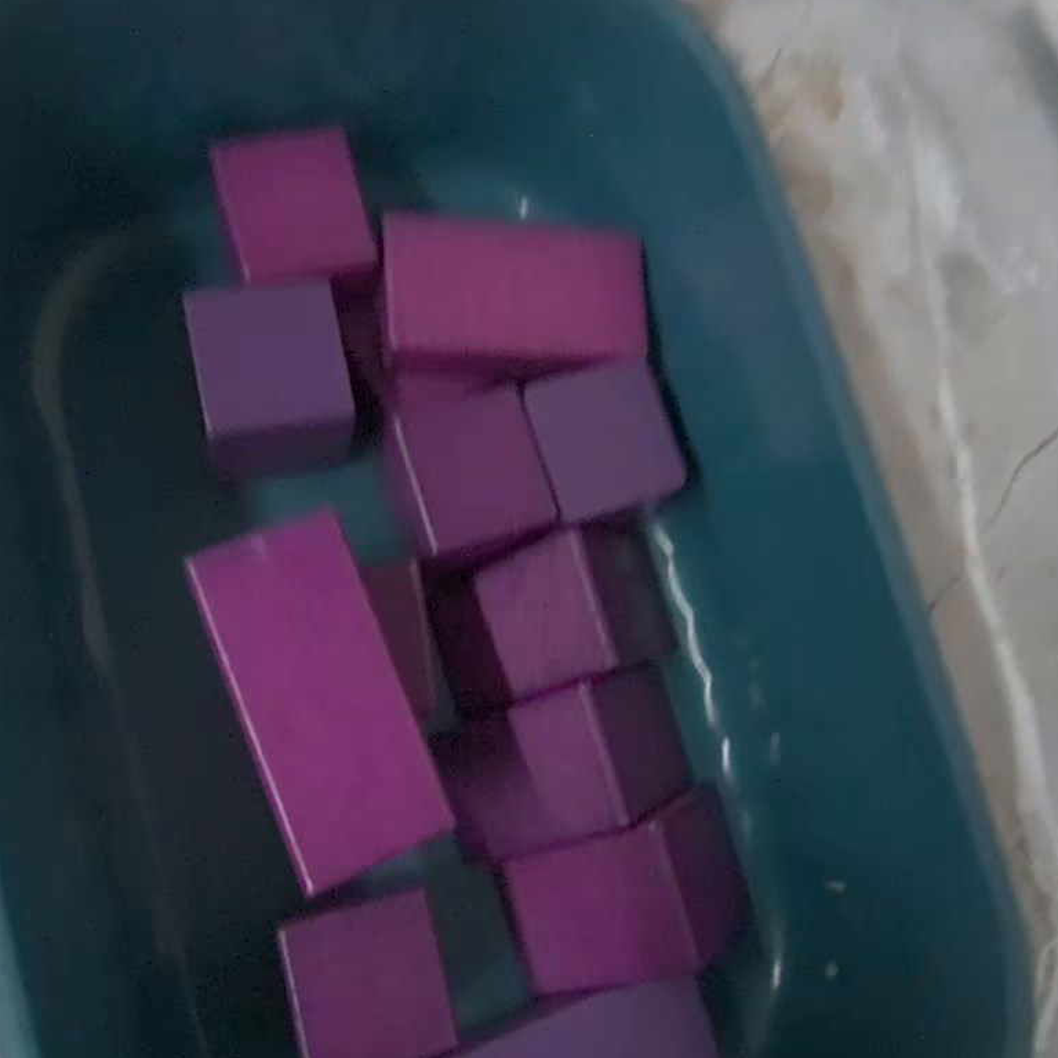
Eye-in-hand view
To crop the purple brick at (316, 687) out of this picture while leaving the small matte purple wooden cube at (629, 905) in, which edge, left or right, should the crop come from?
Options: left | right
left
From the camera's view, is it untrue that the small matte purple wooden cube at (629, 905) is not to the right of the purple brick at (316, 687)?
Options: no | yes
yes
